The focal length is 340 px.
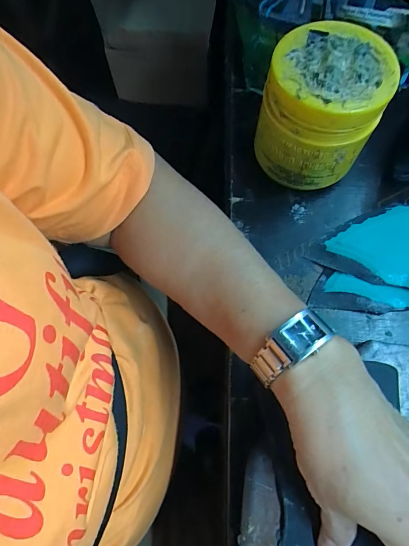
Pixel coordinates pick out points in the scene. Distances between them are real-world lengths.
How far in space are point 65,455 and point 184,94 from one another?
556 mm

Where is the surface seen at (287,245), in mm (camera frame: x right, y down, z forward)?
(75, -24, 308)

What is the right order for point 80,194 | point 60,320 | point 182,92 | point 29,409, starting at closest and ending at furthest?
point 29,409 < point 60,320 < point 80,194 < point 182,92

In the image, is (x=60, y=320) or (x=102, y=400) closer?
(x=60, y=320)

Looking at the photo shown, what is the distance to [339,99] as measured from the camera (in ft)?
0.77

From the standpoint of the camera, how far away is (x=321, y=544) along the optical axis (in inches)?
8.42

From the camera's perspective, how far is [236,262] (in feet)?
0.71

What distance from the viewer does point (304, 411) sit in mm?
171

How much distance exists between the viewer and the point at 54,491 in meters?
0.18

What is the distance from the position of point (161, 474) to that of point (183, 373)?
0.399ft

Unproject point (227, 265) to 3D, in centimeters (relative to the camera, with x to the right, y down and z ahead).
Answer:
(1.4, -0.4, 21.4)

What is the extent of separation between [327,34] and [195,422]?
0.38 meters

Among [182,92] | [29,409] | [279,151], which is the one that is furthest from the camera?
[182,92]

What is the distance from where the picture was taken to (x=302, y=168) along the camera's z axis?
0.943 feet

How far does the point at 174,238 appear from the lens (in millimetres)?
224

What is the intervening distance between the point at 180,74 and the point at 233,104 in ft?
0.65

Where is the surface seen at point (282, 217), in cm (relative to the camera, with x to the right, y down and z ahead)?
(7.2, -5.1, 31.8)

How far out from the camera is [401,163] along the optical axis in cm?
31.1

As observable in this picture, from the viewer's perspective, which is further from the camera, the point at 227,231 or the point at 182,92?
the point at 182,92

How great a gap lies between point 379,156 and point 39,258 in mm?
316

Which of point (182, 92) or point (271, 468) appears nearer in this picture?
point (271, 468)

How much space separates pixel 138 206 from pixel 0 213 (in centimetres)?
9.0

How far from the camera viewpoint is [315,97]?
23.7 centimetres
